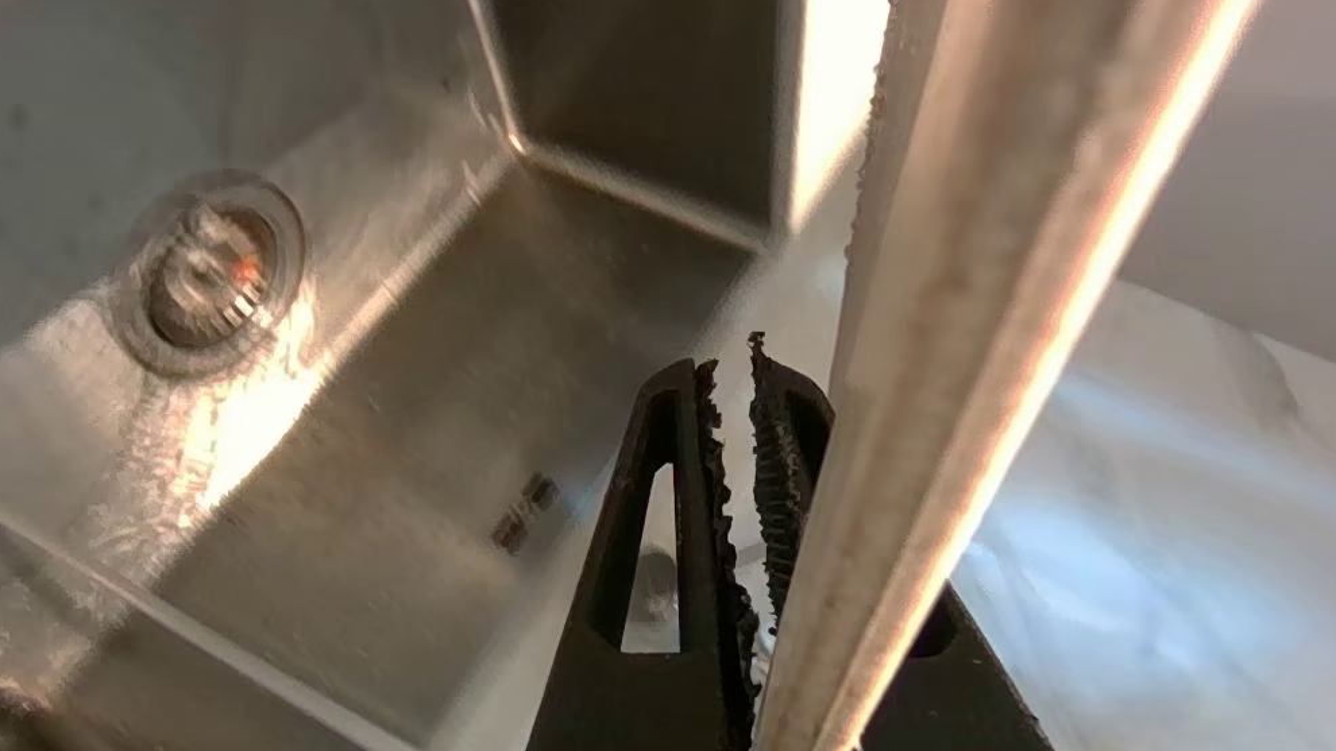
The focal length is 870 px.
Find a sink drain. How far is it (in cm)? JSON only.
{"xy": [208, 286], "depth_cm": 46.1}
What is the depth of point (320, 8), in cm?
44.1
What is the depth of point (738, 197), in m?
0.578
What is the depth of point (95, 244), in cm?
39.6
